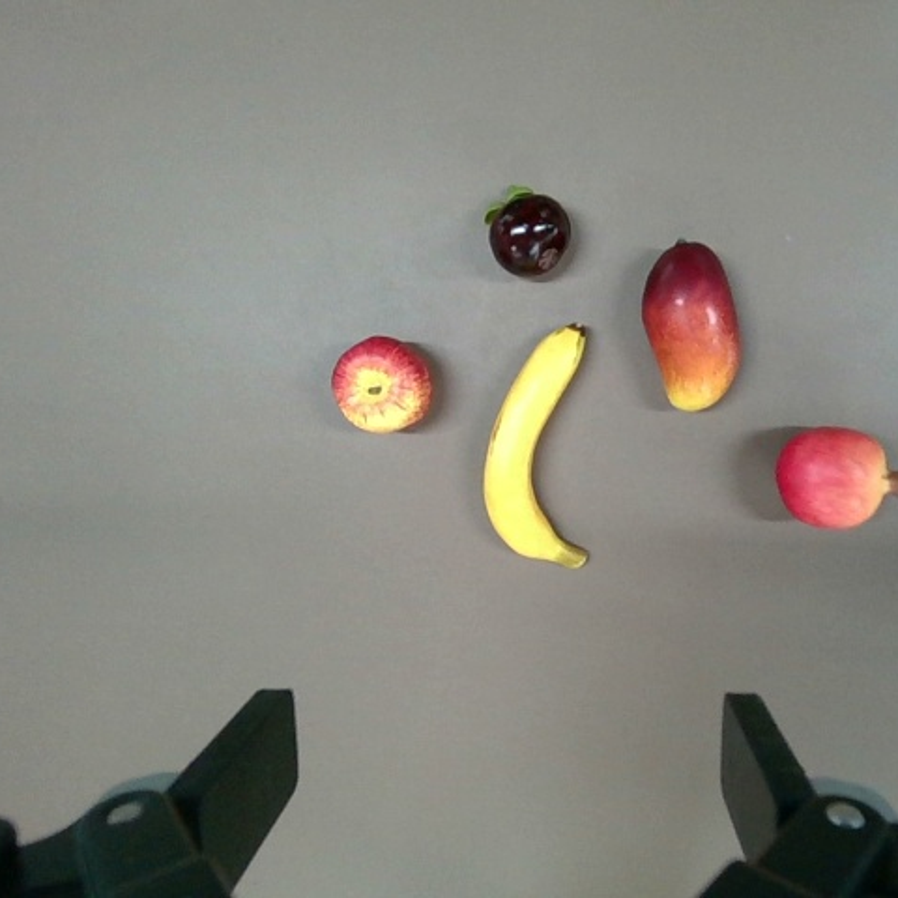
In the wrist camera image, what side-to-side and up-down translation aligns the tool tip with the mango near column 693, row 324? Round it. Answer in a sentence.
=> Slide 11 centimeters to the right and 12 centimeters up.
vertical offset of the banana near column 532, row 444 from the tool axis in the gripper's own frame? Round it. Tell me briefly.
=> Just 4 centimeters up.
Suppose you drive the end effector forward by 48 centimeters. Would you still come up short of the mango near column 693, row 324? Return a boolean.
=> false
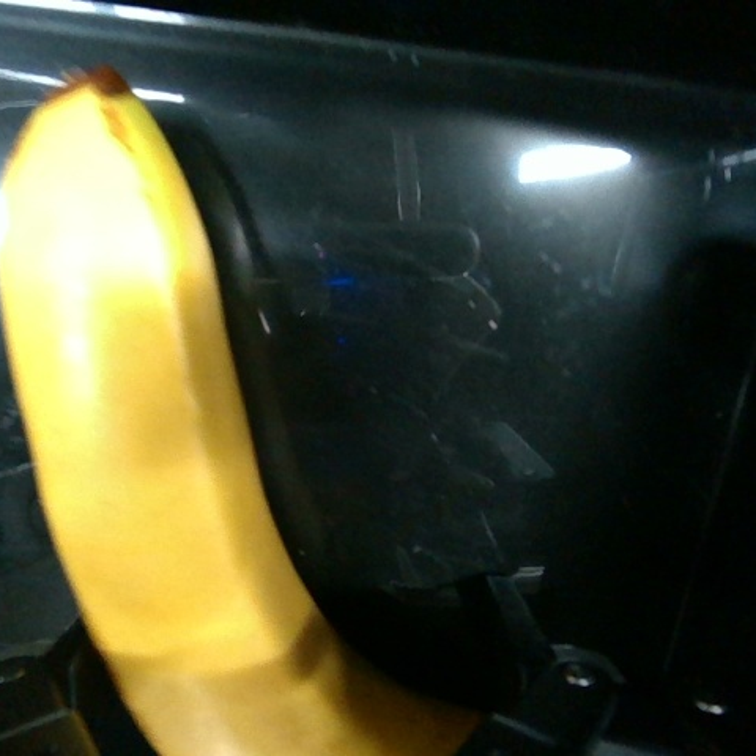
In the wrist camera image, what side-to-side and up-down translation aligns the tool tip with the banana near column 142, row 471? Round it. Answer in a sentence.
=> Slide 2 centimeters to the left and 5 centimeters up.
